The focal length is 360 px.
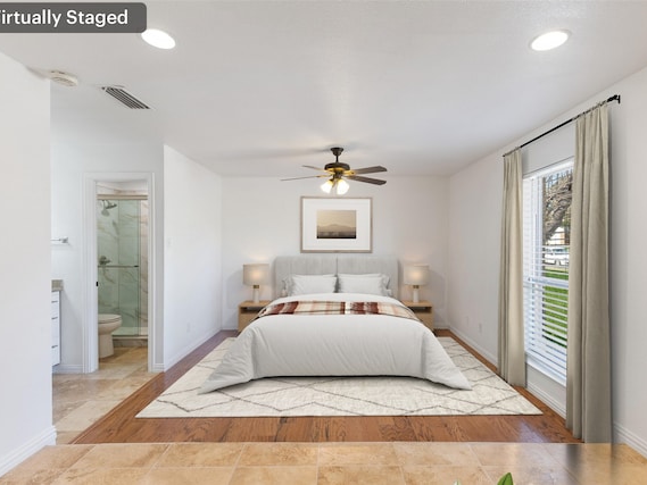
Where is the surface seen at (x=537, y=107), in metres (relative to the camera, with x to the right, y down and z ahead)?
(1.63, -1.03, 2.69)

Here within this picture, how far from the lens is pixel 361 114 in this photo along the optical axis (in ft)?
9.45

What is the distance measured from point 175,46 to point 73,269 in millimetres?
3086

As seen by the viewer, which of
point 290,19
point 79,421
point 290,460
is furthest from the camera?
point 79,421

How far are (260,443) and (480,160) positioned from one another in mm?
3960

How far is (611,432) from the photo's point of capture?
226 cm

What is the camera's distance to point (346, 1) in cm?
155

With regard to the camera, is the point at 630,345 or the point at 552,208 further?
the point at 552,208

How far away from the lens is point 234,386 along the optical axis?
338cm

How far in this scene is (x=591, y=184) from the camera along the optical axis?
7.59ft

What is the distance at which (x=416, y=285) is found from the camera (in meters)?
5.33

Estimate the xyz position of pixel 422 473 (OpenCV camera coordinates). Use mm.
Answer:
(530, 1234, 1908)

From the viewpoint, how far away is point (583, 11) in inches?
61.9

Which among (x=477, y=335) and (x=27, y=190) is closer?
(x=27, y=190)

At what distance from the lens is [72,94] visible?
2.62m

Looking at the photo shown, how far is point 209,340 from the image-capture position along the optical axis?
16.6 feet

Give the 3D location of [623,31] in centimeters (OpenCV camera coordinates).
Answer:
(146, -103, 171)

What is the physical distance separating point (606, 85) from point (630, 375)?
1.85 m

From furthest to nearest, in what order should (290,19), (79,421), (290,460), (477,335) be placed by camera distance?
1. (477,335)
2. (79,421)
3. (290,460)
4. (290,19)

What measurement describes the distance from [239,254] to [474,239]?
3480 millimetres

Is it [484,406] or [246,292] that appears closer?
[484,406]

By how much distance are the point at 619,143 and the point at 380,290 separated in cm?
328

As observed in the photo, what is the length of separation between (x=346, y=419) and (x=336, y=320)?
0.97m
